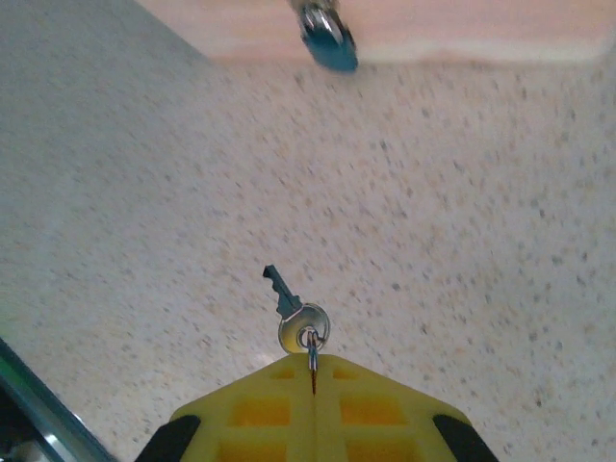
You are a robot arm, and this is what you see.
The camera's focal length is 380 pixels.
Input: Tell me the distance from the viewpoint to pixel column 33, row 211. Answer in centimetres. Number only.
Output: 33.7
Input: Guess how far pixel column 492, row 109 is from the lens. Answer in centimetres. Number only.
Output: 18.0
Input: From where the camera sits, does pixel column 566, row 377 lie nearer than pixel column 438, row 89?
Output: Yes.
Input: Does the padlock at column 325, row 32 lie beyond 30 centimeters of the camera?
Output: No.
